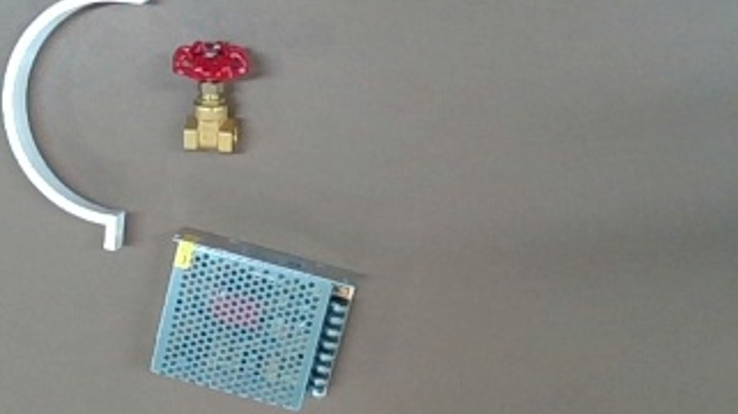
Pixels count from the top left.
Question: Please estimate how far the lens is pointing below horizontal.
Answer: 79 degrees

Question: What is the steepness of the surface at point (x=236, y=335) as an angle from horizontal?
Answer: 6 degrees

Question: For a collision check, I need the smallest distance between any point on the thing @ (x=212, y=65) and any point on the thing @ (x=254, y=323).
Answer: 5.3 cm

